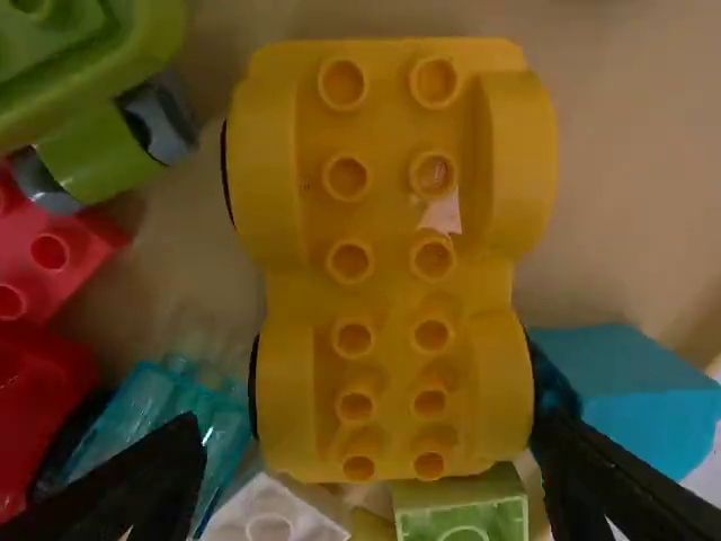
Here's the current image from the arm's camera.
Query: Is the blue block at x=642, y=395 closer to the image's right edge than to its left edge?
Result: yes
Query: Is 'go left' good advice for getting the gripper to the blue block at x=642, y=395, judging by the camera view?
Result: no
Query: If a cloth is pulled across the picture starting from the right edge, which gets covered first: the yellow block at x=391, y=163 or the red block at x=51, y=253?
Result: the yellow block
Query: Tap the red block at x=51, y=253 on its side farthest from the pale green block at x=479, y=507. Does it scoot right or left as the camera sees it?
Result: right
